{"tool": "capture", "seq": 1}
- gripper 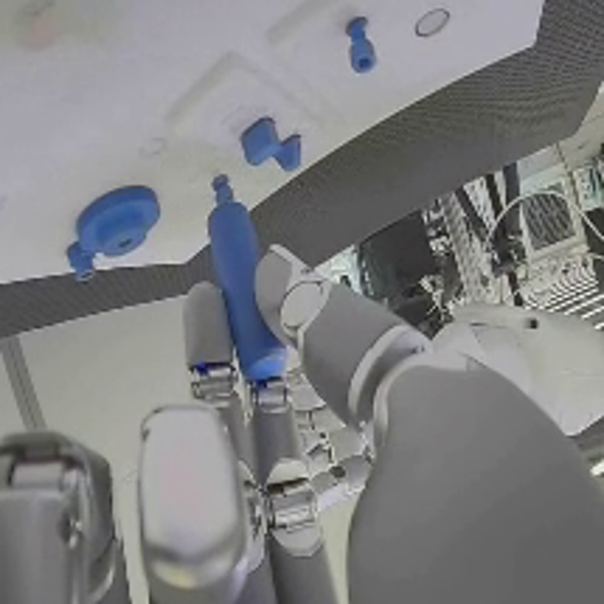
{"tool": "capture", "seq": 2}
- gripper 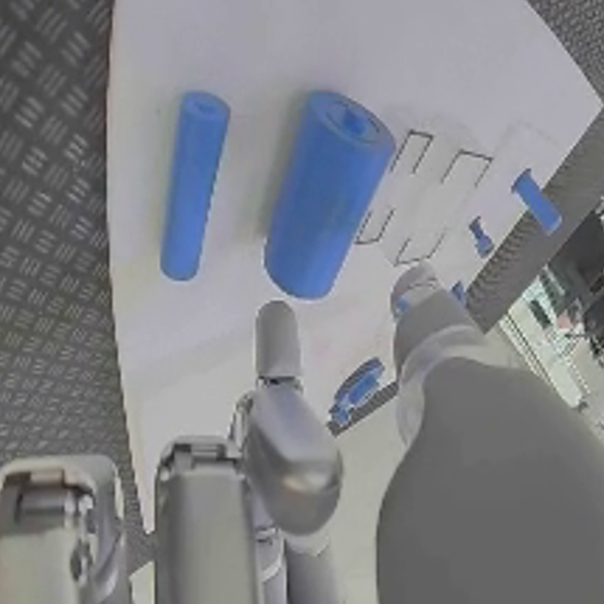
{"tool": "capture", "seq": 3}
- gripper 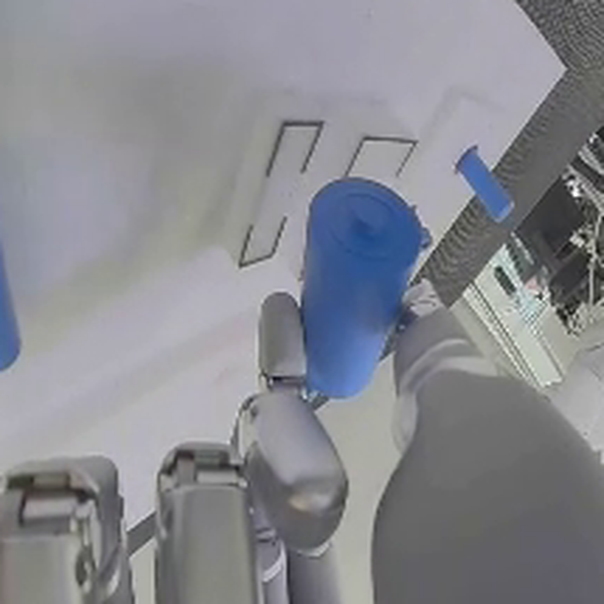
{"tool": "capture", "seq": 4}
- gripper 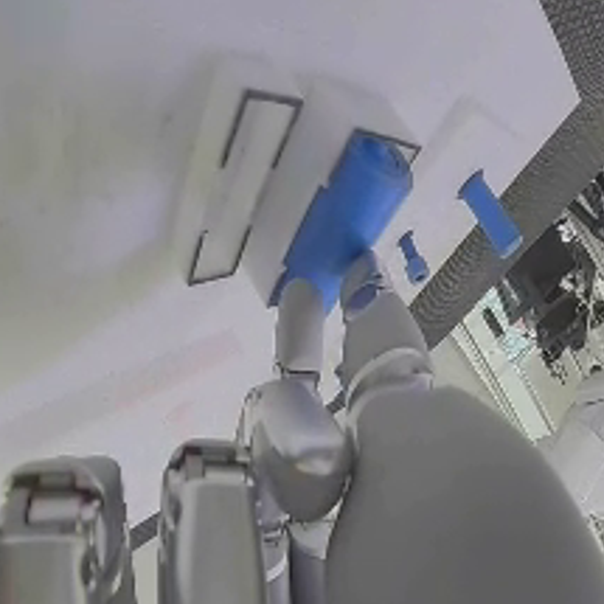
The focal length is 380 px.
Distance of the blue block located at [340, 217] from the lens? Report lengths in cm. 12.5 centimeters.
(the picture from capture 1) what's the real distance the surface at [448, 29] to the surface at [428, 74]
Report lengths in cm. Looks like 5.0 centimeters.
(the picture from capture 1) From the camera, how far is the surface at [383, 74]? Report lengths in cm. 25.3 centimeters or so.
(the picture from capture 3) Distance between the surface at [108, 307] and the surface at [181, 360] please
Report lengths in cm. My estimate is 6.7 centimeters.
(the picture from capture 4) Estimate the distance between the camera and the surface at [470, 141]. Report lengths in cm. The depth is 19.3 centimeters.
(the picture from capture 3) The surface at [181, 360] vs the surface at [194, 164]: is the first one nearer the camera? No.
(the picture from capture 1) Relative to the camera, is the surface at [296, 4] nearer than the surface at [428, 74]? Yes.
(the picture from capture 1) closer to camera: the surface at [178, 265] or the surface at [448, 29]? The surface at [448, 29] is nearer the lens.
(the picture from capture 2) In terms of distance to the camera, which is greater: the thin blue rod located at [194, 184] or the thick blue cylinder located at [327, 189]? The thick blue cylinder, by depth.
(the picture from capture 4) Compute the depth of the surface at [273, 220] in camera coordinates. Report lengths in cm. Its depth is about 12.9 centimeters.
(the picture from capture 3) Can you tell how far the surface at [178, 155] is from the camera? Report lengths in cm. Approximately 11.8 centimeters.
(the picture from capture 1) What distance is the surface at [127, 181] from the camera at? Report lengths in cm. About 24.8 centimeters from the camera.
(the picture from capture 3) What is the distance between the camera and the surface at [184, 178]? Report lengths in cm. About 12.5 centimeters from the camera.
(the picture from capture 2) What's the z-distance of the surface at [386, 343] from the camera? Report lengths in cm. That's 36.5 centimeters.
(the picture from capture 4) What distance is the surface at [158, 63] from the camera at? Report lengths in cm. Close to 8.2 centimeters.
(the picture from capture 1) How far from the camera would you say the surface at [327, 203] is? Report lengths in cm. About 49.6 centimeters.
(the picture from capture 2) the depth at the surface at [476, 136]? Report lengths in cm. Its depth is about 20.8 centimeters.
